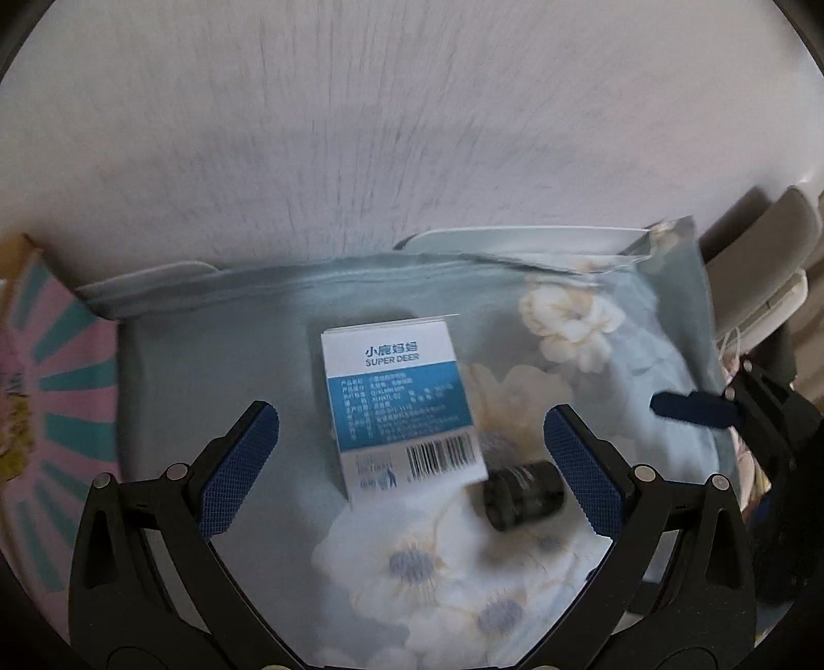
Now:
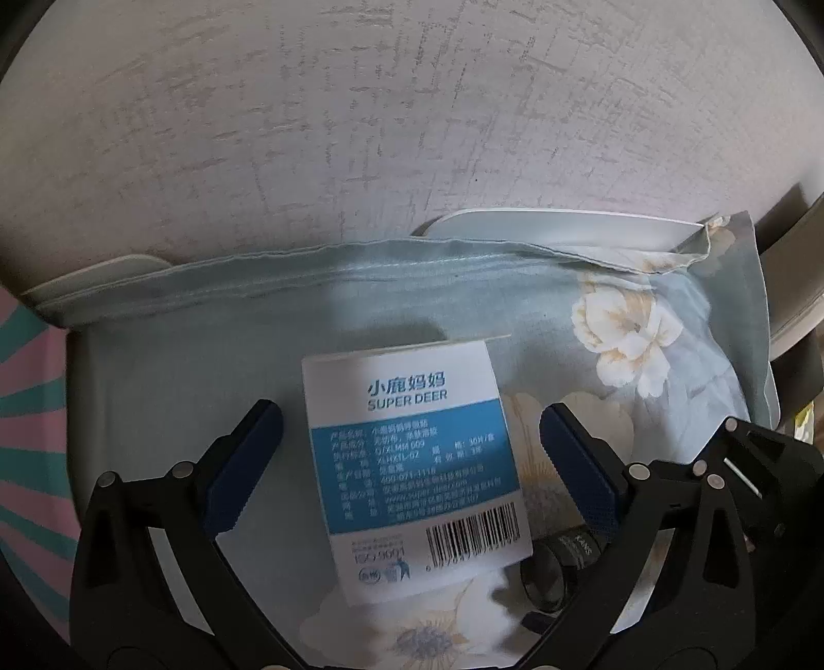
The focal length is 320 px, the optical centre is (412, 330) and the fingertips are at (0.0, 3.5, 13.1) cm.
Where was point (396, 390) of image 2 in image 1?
[384, 353]
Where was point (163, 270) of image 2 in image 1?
[210, 274]
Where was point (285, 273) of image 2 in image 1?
[304, 277]
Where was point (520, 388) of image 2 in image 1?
[477, 360]
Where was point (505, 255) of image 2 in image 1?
[465, 262]
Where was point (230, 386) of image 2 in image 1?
[260, 362]
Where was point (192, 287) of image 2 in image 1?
[231, 287]
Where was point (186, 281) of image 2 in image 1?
[226, 282]
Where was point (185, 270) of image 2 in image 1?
[227, 274]
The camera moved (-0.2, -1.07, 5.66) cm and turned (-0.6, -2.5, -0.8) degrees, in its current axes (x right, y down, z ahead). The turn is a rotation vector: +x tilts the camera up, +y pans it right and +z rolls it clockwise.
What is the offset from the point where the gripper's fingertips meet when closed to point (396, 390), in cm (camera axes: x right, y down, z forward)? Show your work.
In image 1: (384, 353)
Lens distortion: small
Corrected for the turn = (384, 353) rotated by (0.6, 2.5, 0.8) degrees = (398, 349)
Disparity in y = 349 − 390 = -41 px
Pixels from centre = 349 − 330 = 19 px
Depth = (focal length × move down − pixels from centre × move ahead) / disparity = (320 × (-1.07) − 19 × 5.66) / (-41) = (-342.4 − 107.54) / (-41) = -449.94 / (-41) = 11.0 cm
Right of the camera = (x − centre x) × depth / focal length = (396 − 412) × 11.0 / 320 = -0.6 cm
Down from the camera = (y − centre y) × depth / focal length = (390 − 330) × 11.0 / 320 = 2.1 cm
From the fingertips = (right, down, depth) − fingertips = (-0.6, 2.1, 11.0) − (0.0, 3.5, 13.1) = (-0.6, -1.4, -2.1) cm
Between the fingers? no
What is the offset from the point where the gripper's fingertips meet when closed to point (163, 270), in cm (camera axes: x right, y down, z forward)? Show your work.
In image 1: (210, 274)
Lens distortion: too large to triangulate
Depth ≈ 11.9 cm
Right of the camera ≈ -12.2 cm
Down from the camera ≈ -2.9 cm
From the fingertips = (right, down, depth) − fingertips = (-12.2, -2.9, 11.9) − (0.0, 3.5, 13.1) = (-12.2, -6.4, -1.2) cm
Between the fingers? no
